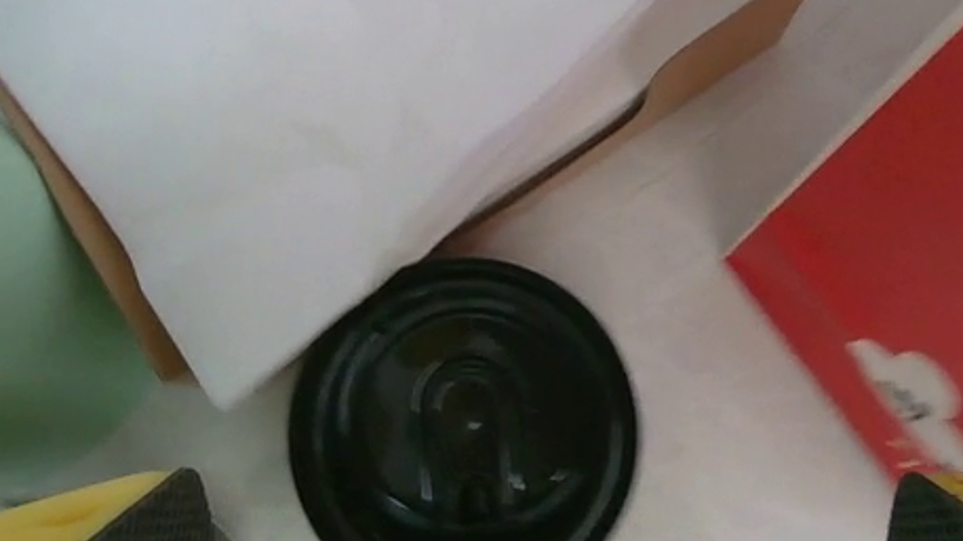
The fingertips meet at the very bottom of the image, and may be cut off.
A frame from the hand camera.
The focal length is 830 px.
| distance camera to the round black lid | 22.5 centimeters. |
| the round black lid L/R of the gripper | Left. |
